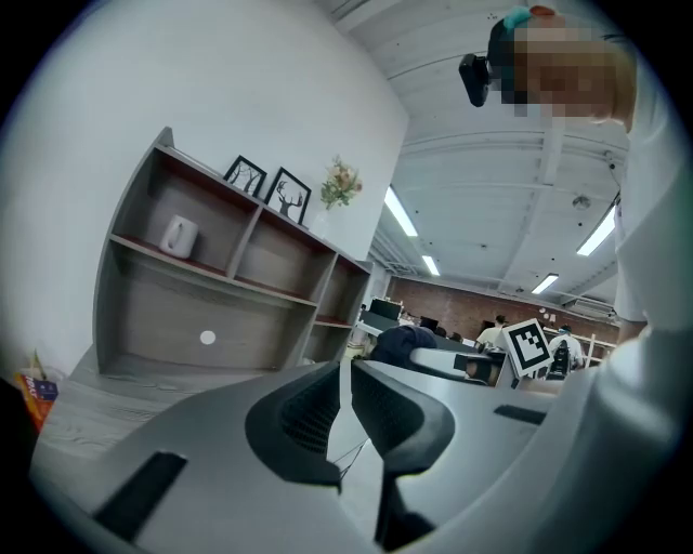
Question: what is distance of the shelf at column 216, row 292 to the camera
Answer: 43.9 cm.

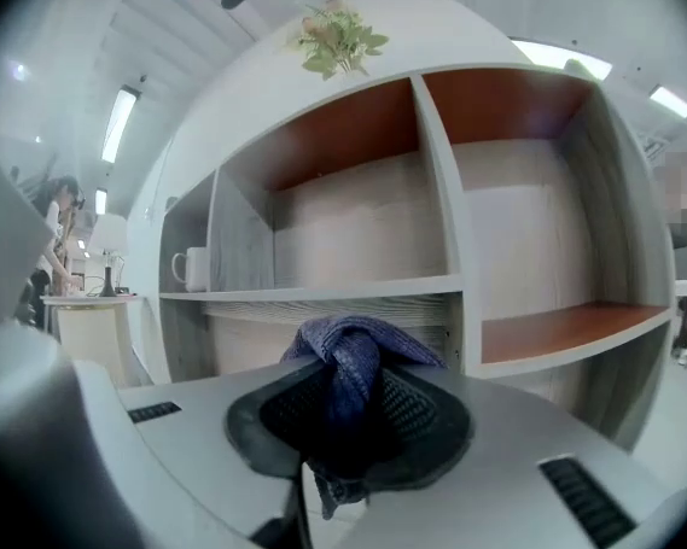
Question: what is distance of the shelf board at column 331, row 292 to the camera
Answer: 16.0 cm.

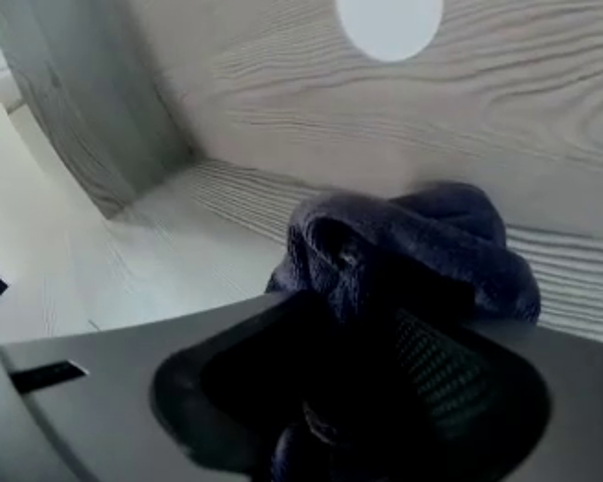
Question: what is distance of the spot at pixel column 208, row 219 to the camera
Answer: 24.0 cm.

